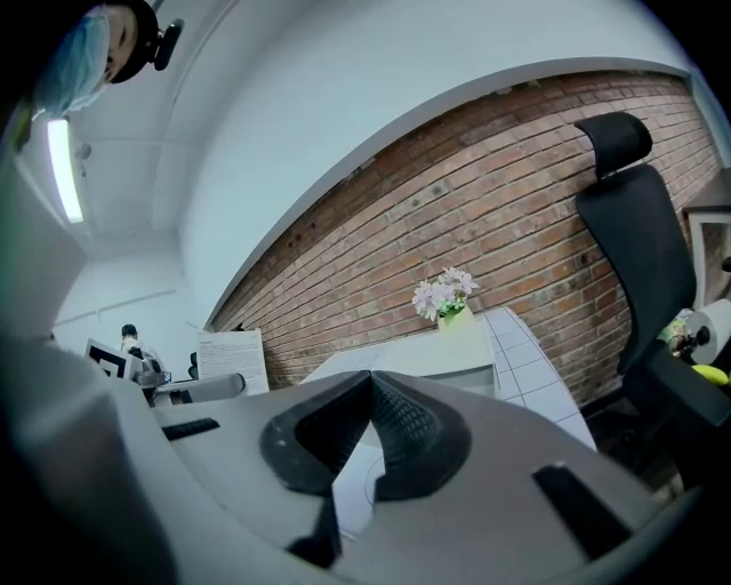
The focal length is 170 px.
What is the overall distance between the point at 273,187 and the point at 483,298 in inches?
38.39

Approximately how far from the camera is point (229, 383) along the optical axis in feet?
0.519

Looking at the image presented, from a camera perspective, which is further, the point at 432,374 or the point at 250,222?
the point at 250,222

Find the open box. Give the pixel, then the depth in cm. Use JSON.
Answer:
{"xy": [440, 354], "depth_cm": 31.4}

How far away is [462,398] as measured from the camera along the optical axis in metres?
0.067

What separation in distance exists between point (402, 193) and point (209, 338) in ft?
2.167

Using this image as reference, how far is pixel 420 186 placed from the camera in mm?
541

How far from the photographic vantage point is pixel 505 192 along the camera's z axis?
0.425 m

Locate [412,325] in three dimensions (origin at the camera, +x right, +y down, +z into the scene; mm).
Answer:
(175, 141, 664)

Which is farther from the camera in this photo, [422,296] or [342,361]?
[342,361]

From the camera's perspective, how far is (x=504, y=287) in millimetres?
490

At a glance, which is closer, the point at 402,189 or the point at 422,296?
the point at 422,296

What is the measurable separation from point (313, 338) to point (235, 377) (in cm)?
81.8

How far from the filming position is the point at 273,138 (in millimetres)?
612

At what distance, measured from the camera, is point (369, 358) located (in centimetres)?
63.4

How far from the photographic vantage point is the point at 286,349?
3.679 feet

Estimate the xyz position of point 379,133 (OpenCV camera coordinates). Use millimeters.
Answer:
(36, -495, 438)

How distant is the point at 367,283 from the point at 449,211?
1.355 ft
